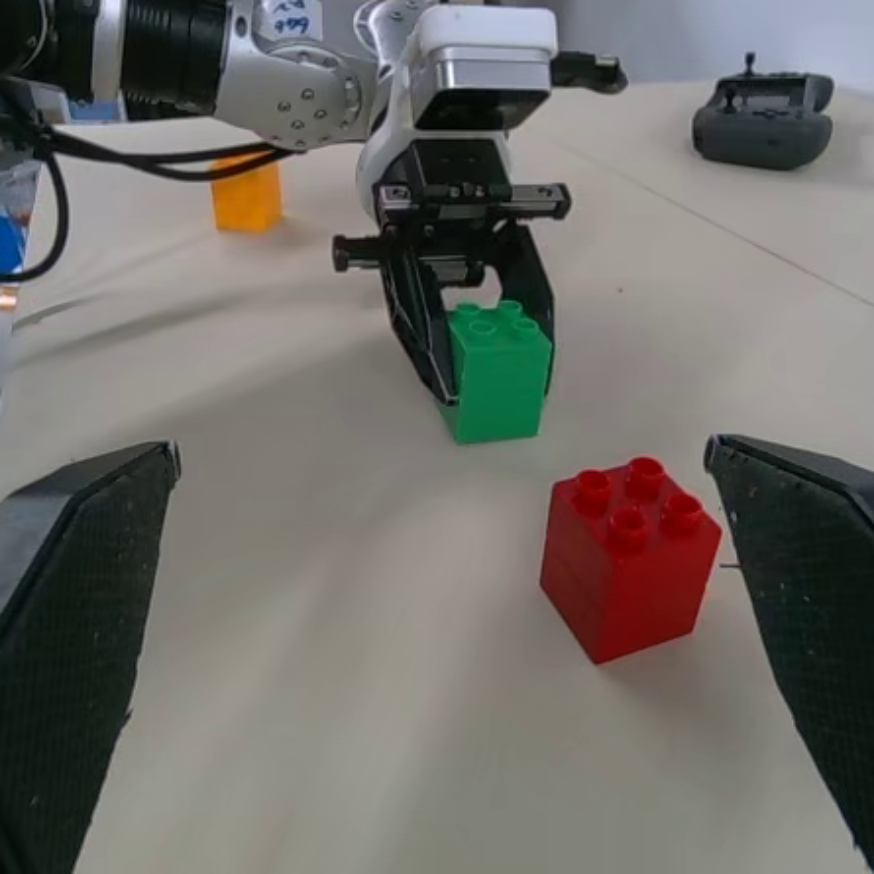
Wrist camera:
### If you were aiming the camera, would you swing it left or right to put the red cube at (629, 541) dead centre?
Right.

### With y growing downward, would a filter keeping objects whose y is smaller than the y of the red cube at (629, 541) keep the orange-yellow cube at (250, 197)?
Yes.

### Is a small leftward camera yaw a good way to centre the red cube at (629, 541)?
No.

### If I tell a helper to swap the orange-yellow cube at (250, 197) with the green cube at (503, 352), in which direction would they carry the green cube at (503, 352) across the image, right or left?
Left.

### Someone ordered these by distance from the lens, farthest first: the green cube at (503, 352), then the orange-yellow cube at (250, 197). Is that wrong or correct?
Wrong.

### If the orange-yellow cube at (250, 197) tows the green cube at (503, 352) behind it, which way is the pair heading in the image, left or right?
Left.

